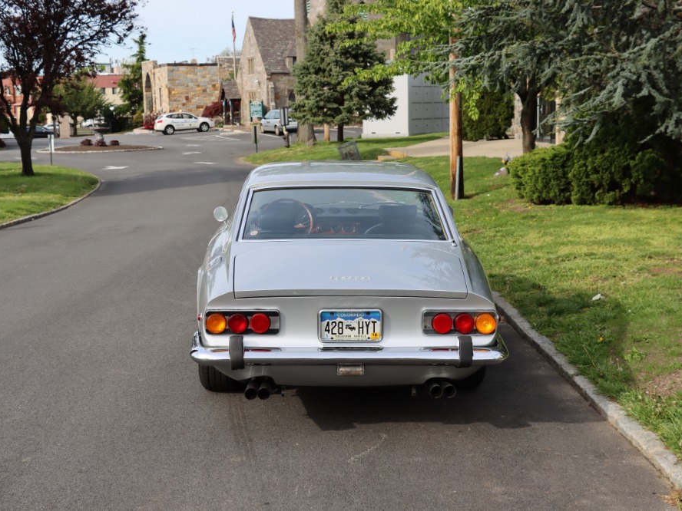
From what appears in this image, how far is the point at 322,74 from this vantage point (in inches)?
1458

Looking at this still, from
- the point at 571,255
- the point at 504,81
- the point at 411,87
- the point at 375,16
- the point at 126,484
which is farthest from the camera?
the point at 375,16

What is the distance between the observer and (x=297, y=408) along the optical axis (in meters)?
5.84

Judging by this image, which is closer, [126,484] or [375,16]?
[126,484]

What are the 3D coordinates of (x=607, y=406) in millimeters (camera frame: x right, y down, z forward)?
(1768, 1002, 5608)

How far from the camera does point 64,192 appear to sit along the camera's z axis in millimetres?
24374

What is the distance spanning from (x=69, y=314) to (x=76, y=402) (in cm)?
303

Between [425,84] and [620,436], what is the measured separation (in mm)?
38387

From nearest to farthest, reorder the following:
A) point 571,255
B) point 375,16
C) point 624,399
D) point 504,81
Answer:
point 624,399 < point 571,255 < point 504,81 < point 375,16

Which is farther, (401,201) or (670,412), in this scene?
(401,201)

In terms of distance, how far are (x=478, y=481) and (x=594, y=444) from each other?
3.17 ft

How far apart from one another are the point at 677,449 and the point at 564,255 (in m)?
5.96

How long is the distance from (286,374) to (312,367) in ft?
0.57

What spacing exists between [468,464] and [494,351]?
736 mm

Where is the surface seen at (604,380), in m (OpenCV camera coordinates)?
(1.89, 0.90, 6.03)

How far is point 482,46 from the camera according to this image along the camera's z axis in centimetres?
1325

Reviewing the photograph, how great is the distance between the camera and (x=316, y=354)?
4.96 metres

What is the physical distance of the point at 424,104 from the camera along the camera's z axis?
43.0 m

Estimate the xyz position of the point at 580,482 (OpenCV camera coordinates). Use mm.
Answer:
(1303, 1240, 4595)

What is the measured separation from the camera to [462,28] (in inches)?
531

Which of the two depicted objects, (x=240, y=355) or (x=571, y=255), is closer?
(x=240, y=355)

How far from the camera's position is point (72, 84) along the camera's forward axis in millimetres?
27709

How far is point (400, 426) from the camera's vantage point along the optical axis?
17.9ft
